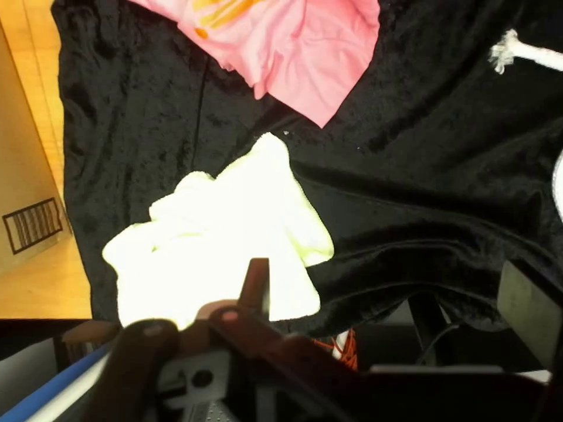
<question>what depth is the crumpled pale yellow cloth located at x=216, y=235 at</question>
<answer>about 17.5 in</answer>
<question>Please report the distance between the lens and the pink cloth located at x=292, y=53.</question>
<answer>about 15.4 in</answer>
<question>What's the distance from my viewpoint to point x=73, y=64?</question>
<answer>about 17.7 in</answer>
<question>Estimate depth: point x=284, y=340.</question>
<answer>about 3.8 in</answer>
<question>What distance is point x=338, y=165 from the camera at?</question>
<answer>about 17.3 in</answer>
